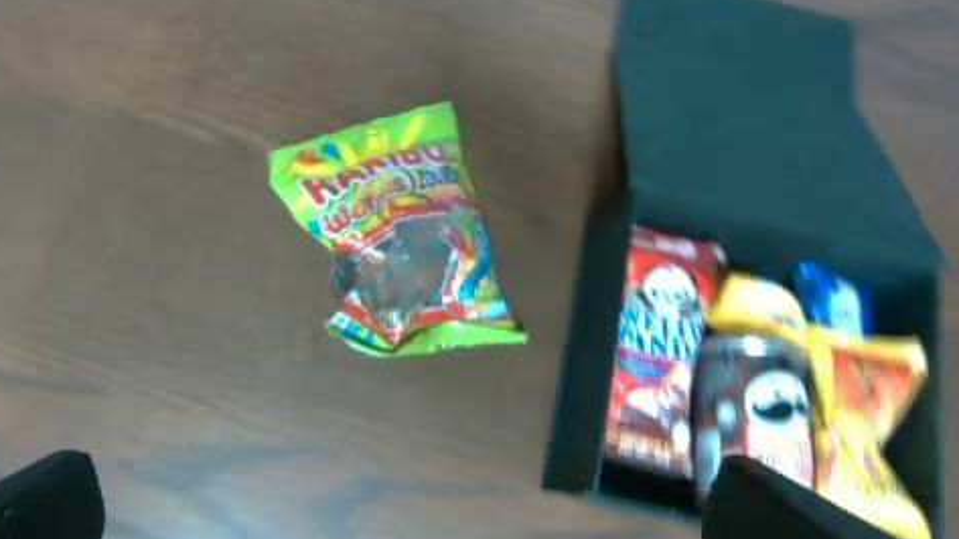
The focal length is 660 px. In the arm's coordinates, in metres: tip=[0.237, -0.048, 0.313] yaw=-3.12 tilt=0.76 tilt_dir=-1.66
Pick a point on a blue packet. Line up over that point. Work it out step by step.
Blue packet: pixel (832, 298)
Going straight down, the gripper lands at: (337, 462)
Error right in the picture ≈ 0.310 m
Error up in the picture ≈ 0.102 m
Picture right, in the arm's axes = (cos(yaw), sin(yaw)) = (cos(-3.12), sin(-3.12)) = (-1.000, -0.022)
Picture up, in the arm's axes = (-sin(yaw), cos(yaw)) = (0.022, -1.000)
Move = error right · picture right + error up · picture up = 0.310 · (-1.000, -0.022) + 0.102 · (0.022, -1.000) = (-0.308, -0.109) m
New position = tip + move = (0.237, -0.048) + (-0.308, -0.109) = (-0.071, -0.157) m
Distance to move = √((-0.308)² + (-0.109)²) = 0.327 m
Lined up to begin with (within 0.02 m)? 0.327 ≥ 0.02, so no
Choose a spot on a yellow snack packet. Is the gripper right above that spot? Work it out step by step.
Yellow snack packet: pixel (755, 306)
Going straight down, the gripper lands at: (337, 462)
Error right in the picture ≈ 0.250 m
Error up in the picture ≈ 0.093 m
Picture right, in the arm's axes = (cos(yaw), sin(yaw)) = (cos(-3.12), sin(-3.12)) = (-1.000, -0.022)
Picture up, in the arm's axes = (-sin(yaw), cos(yaw)) = (0.022, -1.000)
Move = error right · picture right + error up · picture up = 0.250 · (-1.000, -0.022) + 0.093 · (0.022, -1.000) = (-0.248, -0.099) m
New position = tip + move = (0.237, -0.048) + (-0.248, -0.099) = (-0.011, -0.147) m
Distance to move = √((-0.248)² + (-0.099)²) = 0.267 m
Lined up (within 0.02 m)? 0.267 ≥ 0.02, so no
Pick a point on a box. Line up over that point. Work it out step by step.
Box: pixel (755, 163)
Going straight down, the gripper lands at: (337, 462)
Error right in the picture ≈ 0.263 m
Error up in the picture ≈ 0.188 m
Picture right, in the arm's axes = (cos(yaw), sin(yaw)) = (cos(-3.12), sin(-3.12)) = (-1.000, -0.022)
Picture up, in the arm's axes = (-sin(yaw), cos(yaw)) = (0.022, -1.000)
Move = error right · picture right + error up · picture up = 0.263 · (-1.000, -0.022) + 0.188 · (0.022, -1.000) = (-0.259, -0.194) m
New position = tip + move = (0.237, -0.048) + (-0.259, -0.194) = (-0.022, -0.242) m
Distance to move = √((-0.259)² + (-0.194)²) = 0.324 m
Lined up to begin with (within 0.02 m)? 0.324 ≥ 0.02, so no
